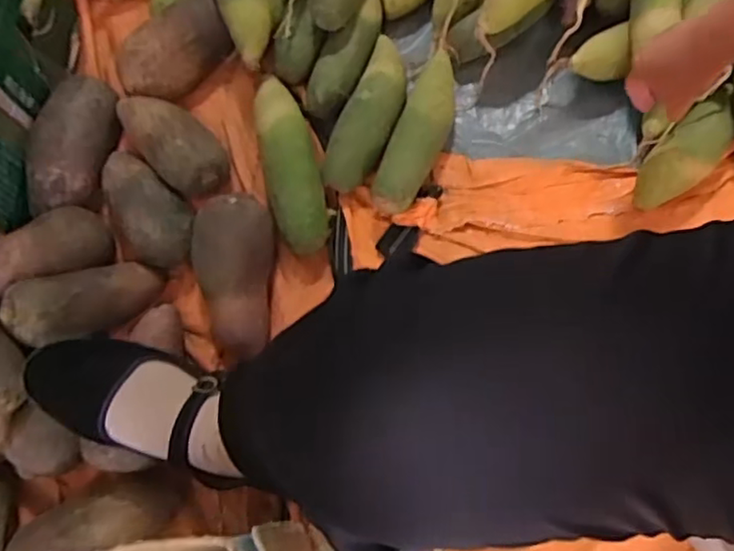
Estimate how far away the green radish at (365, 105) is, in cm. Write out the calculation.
Edge pixels: (397, 47), (327, 186)
Actual size ≈ 17.7 cm
Size in pixels = √((397 - 327)² + (186 - 47)²) = 156 px
Focal length ≈ 620 px
Distance = focal length · actual size / size in pixels = 620 · 17.7 / 156 = 70.3 cm
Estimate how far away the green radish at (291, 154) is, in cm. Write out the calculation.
Edge pixels: (269, 76), (308, 255)
Actual size ≈ 20.1 cm
Size in pixels = √((308 - 269)² + (255 - 76)²) = 183 px
Distance = focal length · actual size / size in pixels = 620 · 20.1 / 183 = 68.1 cm
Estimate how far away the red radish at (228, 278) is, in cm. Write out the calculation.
Edge pixels: (230, 193), (230, 363)
Actual size ≈ 17.0 cm
Size in pixels = 363 - 193 = 170 px
Distance = focal length · actual size / size in pixels = 620 · 17.0 / 170 = 62.0 cm
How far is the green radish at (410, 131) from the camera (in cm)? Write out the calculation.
Edge pixels: (447, 53), (380, 212)
Actual size ≈ 19.6 cm
Size in pixels = √((447 - 380)² + (212 - 53)²) = 173 px
Distance = focal length · actual size / size in pixels = 620 · 19.6 / 173 = 70.2 cm
